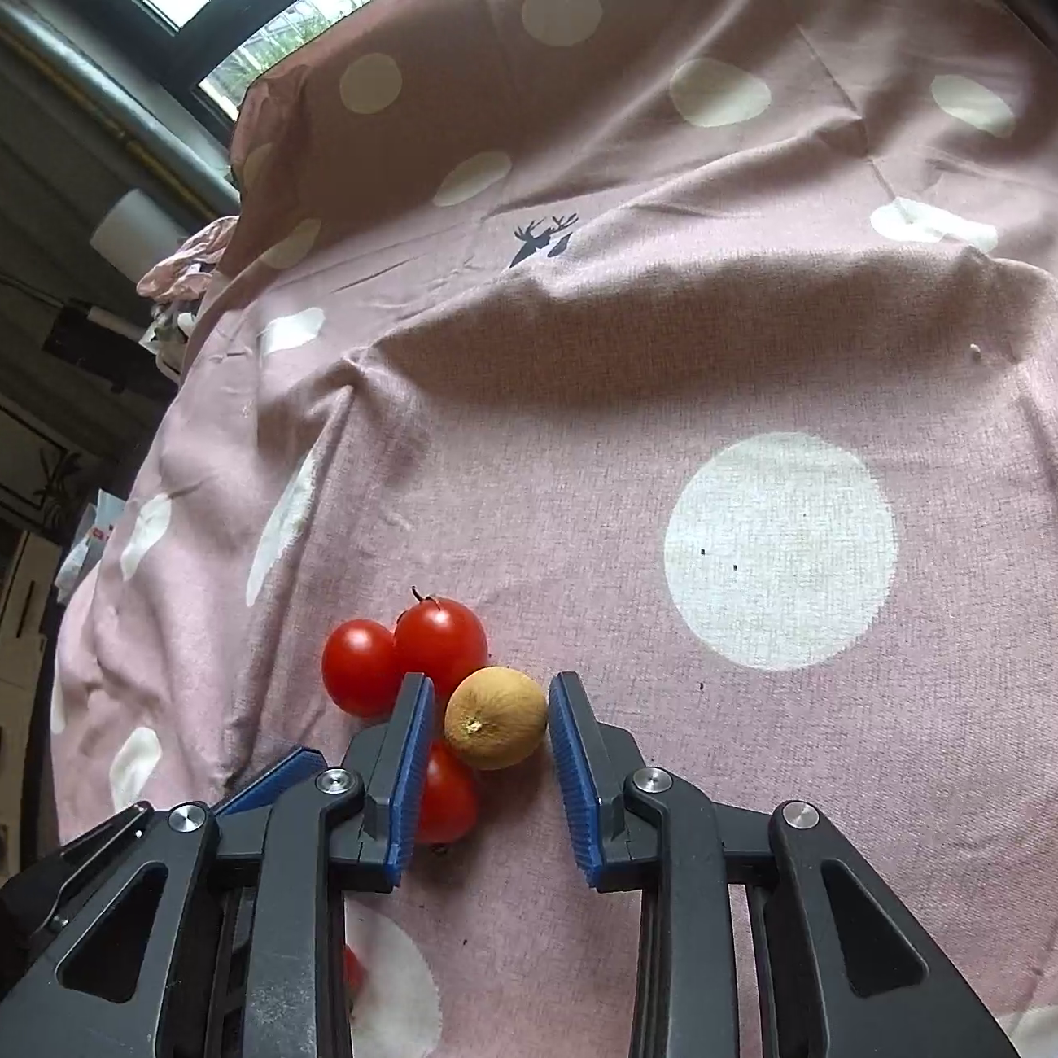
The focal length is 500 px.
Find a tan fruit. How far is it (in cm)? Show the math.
Pixel: (494, 725)
Edges: (495, 666), (495, 769)
Size in pixels = 769 - 666 = 103 px
True size ≈ 2.6 cm
Depth = focal length · true size / size in pixels = 500 · 2.6 / 103 = 12.6 cm
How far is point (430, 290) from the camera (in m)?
0.248
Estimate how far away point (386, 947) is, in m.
0.118
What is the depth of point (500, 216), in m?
0.254
